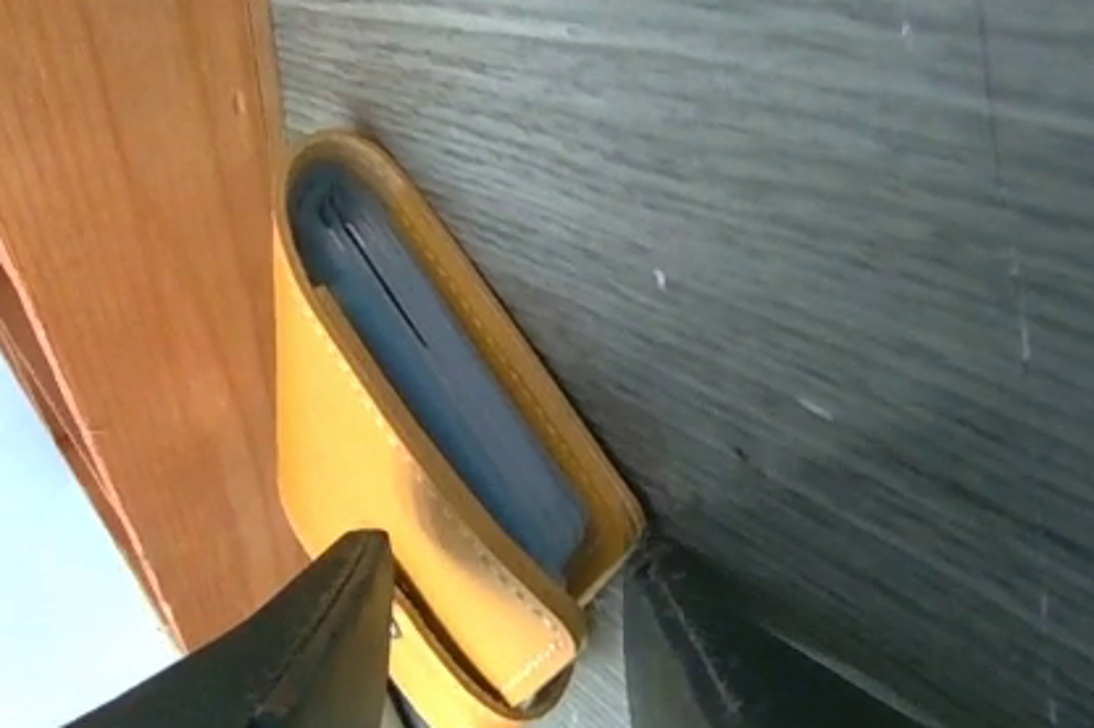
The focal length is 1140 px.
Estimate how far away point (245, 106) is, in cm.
17.9
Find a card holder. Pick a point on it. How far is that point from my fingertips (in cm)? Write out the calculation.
Where the fingertips would meet: at (502, 554), depth: about 14.9 cm
Card holder: at (458, 466), depth: about 14.5 cm
Ahead = object depth - fingertip depth = 14.5 - 14.9 = -0.4 cm
Right of the fingertips: about -0.5 cm
Down from the fingertips: about -1.2 cm
Distance = sqrt(ahead^2 + right^2 + down^2) = sqrt((-0.4)^2 + (-0.5)^2 + (-1.2)^2) = 1.4 cm
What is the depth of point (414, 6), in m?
0.130
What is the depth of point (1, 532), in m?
0.866
